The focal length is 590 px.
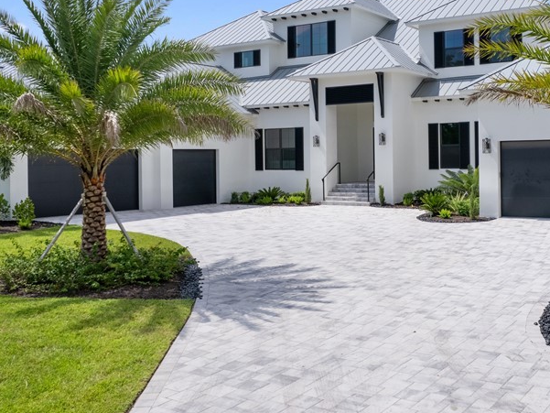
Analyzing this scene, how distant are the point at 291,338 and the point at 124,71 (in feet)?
16.0

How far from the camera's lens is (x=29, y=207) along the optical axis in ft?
60.9

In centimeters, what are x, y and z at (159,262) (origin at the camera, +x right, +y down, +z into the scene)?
(-193, 92, 1058)

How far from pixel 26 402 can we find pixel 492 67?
63.7 feet

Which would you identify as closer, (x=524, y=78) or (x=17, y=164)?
(x=524, y=78)

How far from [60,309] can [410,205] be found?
574 inches

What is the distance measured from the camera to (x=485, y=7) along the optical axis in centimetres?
2054

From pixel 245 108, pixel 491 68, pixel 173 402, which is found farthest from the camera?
pixel 245 108

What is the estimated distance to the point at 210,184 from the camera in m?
24.7

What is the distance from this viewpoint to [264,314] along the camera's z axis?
326 inches

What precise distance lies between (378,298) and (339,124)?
16951mm

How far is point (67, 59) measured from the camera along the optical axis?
10.7 meters

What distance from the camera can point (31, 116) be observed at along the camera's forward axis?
10.2 meters

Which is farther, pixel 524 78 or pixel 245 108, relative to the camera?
pixel 245 108

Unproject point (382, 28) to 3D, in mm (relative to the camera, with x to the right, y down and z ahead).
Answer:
(4851, -8067, 25936)

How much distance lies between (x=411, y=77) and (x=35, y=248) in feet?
49.7

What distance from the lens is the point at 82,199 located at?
11.0 m

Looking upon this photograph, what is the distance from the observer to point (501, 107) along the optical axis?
16.7 metres

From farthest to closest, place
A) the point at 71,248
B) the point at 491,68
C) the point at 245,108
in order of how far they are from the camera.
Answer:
the point at 245,108
the point at 491,68
the point at 71,248

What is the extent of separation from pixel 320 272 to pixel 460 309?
3283 mm

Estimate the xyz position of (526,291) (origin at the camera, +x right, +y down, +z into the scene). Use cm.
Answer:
(384, 131, 881)

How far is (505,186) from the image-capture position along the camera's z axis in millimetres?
17471
